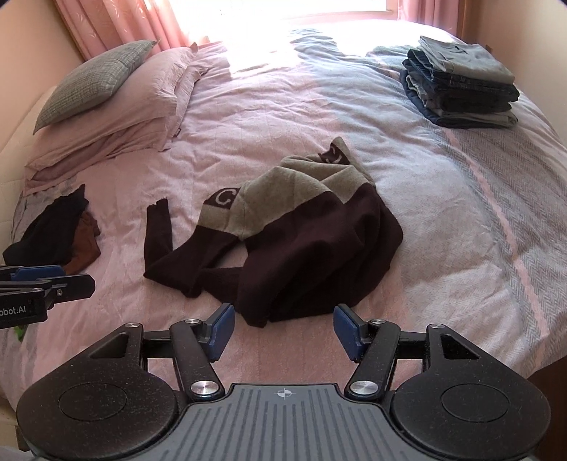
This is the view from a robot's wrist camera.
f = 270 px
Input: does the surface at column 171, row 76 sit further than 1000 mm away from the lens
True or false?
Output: False.
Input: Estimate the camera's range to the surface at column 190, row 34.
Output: That's 131.8 cm.
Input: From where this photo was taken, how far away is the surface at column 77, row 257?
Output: I'd estimate 51.6 cm.
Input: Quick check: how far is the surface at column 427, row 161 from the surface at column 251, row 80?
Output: Roughly 60.5 cm in a straight line.
